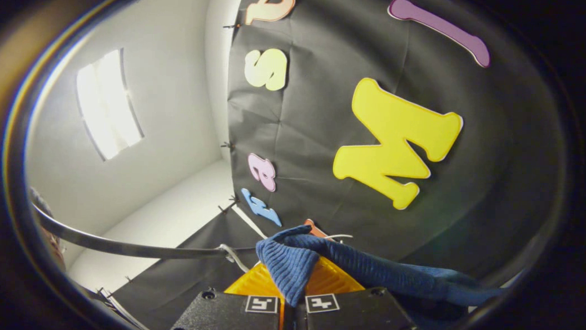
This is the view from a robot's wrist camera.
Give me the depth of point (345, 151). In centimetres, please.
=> 51.4
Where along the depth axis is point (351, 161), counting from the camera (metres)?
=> 0.510
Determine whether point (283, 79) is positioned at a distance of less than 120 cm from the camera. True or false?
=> true
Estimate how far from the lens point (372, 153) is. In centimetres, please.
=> 45.3
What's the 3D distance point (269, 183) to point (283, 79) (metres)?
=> 0.548
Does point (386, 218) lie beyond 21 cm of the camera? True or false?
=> true
